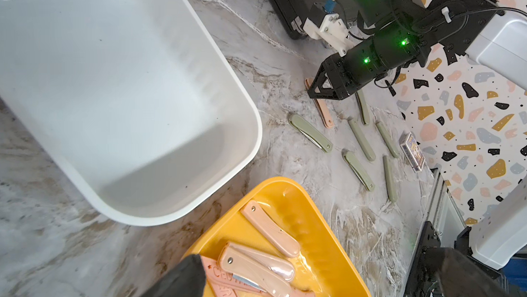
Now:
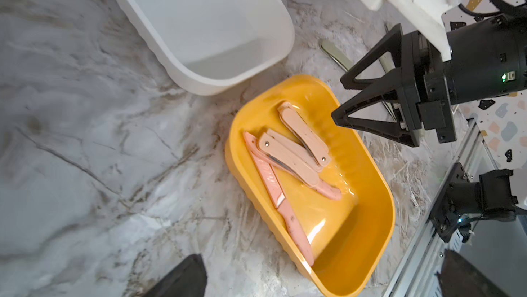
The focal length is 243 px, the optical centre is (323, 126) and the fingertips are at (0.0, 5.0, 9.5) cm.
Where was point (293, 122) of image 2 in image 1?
[259, 221]
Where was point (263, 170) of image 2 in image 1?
out of view
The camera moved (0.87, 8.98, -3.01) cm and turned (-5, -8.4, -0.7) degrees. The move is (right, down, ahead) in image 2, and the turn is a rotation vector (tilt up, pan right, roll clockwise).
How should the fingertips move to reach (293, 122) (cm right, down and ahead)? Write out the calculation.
In image 1: (259, 221)
Lens distortion: small, but non-square pixels can throw off triangulation
Depth ≈ 34.3 cm
Right of the camera = (x - centre x) * depth / focal length = (293 - 323) * 34.3 / 243 = -4.2 cm
Down from the camera = (y - centre y) * depth / focal length = (122 - 126) * 34.3 / 243 = -0.6 cm
From the fingertips = (right, down, depth) - fingertips = (-4.2, -0.6, 34.3) - (0.0, 5.0, 9.5) = (-4.2, -5.6, 24.8) cm
Between the fingers? no
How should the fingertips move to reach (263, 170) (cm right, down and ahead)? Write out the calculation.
In image 1: out of view, so can't triangulate
Depth ≈ 30.8 cm
Right of the camera ≈ -7.6 cm
Down from the camera ≈ 5.2 cm
From the fingertips = (right, down, depth) - fingertips = (-7.6, 5.2, 30.8) - (0.0, 5.0, 9.5) = (-7.6, 0.2, 21.3) cm
Between the fingers? no
